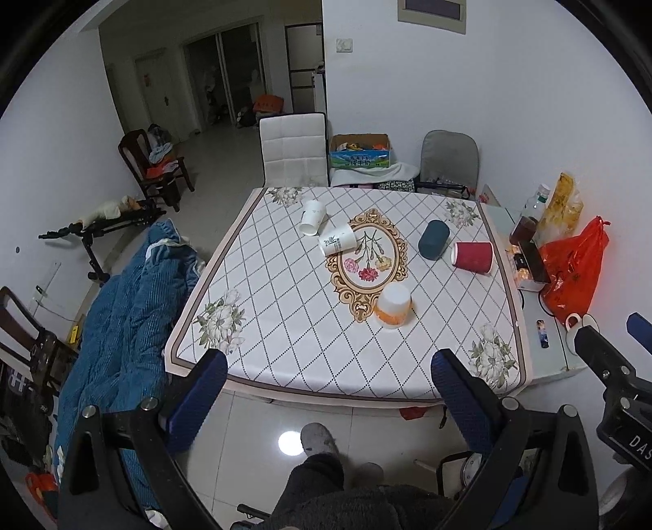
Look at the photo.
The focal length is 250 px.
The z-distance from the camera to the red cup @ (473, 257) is 57.2 centimeters.
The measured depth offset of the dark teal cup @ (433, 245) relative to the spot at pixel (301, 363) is 12.4 centimeters.
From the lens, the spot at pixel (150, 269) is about 90.7 centimeters away.
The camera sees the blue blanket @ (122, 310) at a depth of 90.5 centimeters.
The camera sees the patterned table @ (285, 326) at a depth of 54.1 centimeters.
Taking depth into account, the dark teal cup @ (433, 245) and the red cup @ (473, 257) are 11.4 centimeters apart.
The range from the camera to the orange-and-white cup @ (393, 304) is 47.5 centimeters.
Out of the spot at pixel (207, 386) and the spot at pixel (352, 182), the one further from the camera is the spot at pixel (352, 182).
